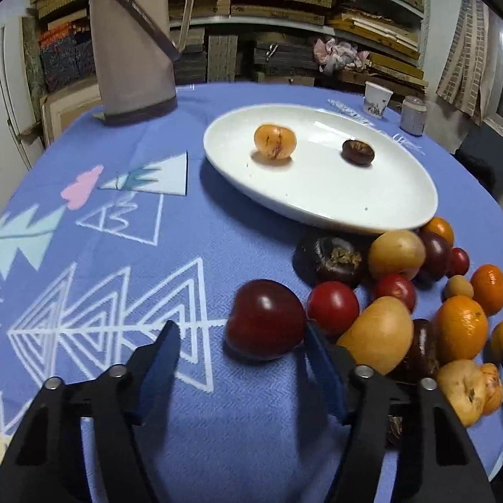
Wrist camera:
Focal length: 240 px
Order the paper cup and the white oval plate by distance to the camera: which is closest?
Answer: white oval plate
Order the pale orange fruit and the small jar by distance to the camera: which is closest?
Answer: pale orange fruit
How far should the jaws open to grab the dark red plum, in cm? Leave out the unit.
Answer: 3.7
